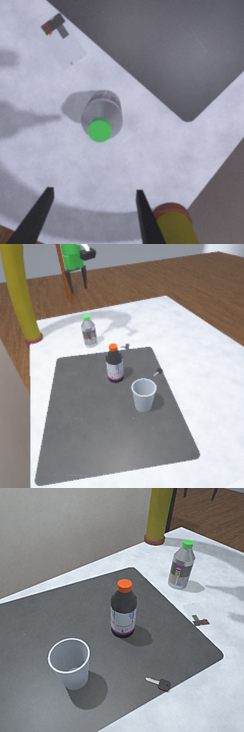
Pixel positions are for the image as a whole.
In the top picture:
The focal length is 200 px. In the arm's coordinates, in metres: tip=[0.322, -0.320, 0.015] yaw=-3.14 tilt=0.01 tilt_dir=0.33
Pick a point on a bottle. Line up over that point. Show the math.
Bottle: pixel (102, 116)
Spot straight below the gripper: (103, 137)
Error right in the image: about -0.003 m
Error up in the image: about 0.022 m
Image right, in the arm's axes = (cos(yaw), sin(yaw)) = (cos(-3.14), sin(-3.14)) = (-1.000, -0.002)
Image up, in the arm's axes = (-sin(yaw), cos(yaw)) = (0.002, -1.000)
Move = error right * image right + error up * image up = -0.003 * (-1.000, -0.002) + 0.022 * (0.002, -1.000) = (0.003, -0.022) m
Goal = tip + move = (0.322, -0.320) + (0.003, -0.022) = (0.325, -0.342) m
Length of the move = sqrt(0.003^2 + (-0.022)^2) = 0.022 m
Already lined up (within 0.02 m)? 0.022 >= 0.02, so no
